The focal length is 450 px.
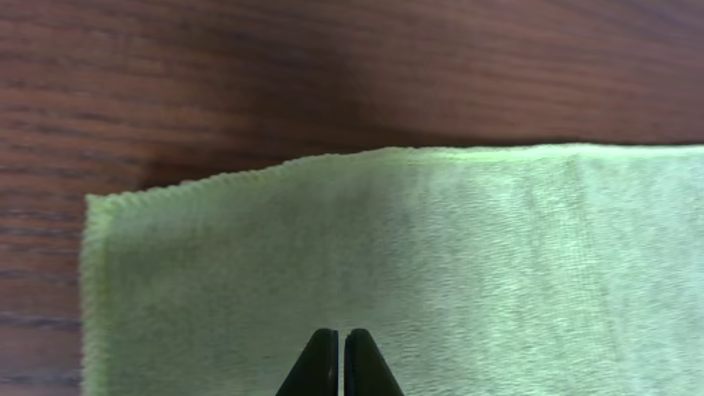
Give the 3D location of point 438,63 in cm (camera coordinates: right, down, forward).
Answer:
(3.2, -4.9, 16.3)

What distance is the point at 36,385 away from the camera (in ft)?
0.34

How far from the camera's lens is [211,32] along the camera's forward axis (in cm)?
13.5

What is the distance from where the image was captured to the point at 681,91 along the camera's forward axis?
209mm

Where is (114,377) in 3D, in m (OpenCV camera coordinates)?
(-0.059, 0.044, 0.107)

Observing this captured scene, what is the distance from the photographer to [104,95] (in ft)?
0.40

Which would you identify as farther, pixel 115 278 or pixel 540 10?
pixel 540 10

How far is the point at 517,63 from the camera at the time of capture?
0.580 feet

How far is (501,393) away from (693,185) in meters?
0.13

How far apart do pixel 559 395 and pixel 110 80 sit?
0.17 m

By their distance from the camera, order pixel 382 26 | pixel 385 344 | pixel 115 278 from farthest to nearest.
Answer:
1. pixel 382 26
2. pixel 385 344
3. pixel 115 278

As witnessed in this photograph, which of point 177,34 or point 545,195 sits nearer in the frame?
point 177,34

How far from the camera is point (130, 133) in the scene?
0.398ft

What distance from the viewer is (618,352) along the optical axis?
0.534 feet

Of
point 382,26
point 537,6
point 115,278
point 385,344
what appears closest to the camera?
point 115,278

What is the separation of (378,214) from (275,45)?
63 millimetres

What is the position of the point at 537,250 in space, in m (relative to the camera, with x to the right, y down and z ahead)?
(0.066, 0.018, 0.160)

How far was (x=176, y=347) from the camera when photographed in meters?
0.11

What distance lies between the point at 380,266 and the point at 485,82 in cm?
8.3

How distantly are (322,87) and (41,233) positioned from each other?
0.294 ft

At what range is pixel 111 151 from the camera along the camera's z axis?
119 mm

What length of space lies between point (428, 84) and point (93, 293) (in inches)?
4.86

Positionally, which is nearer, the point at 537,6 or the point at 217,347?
the point at 217,347
